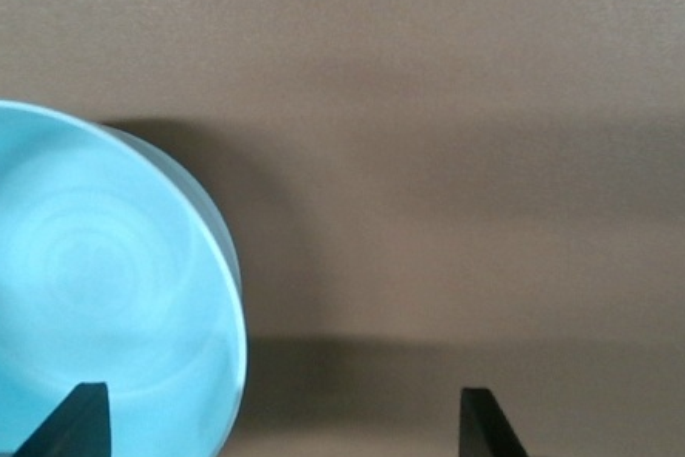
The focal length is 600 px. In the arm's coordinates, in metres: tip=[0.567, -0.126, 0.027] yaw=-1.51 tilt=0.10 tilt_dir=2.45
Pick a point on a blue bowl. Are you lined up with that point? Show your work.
Blue bowl: pixel (25, 253)
Spot straight below the gripper: (301, 351)
Gap right in the image ≈ -0.087 m
Gap up in the image ≈ 0.033 m
Image right, in the arm's axes = (cos(yaw), sin(yaw)) = (cos(-1.51), sin(-1.51)) = (0.061, -0.998)
Image up, in the arm's axes = (-sin(yaw), cos(yaw)) = (0.998, 0.061)
Move = gap right · image right + gap up · image up = -0.087 · (0.061, -0.998) + 0.033 · (0.998, 0.061) = (0.028, 0.089) m
Target = tip + move = (0.567, -0.126) + (0.028, 0.089) = (0.595, -0.037) m
Distance to move = √(0.028² + 0.089²) = 0.093 m
Lined up (within 0.02 m)? 0.093 ≥ 0.02, so no
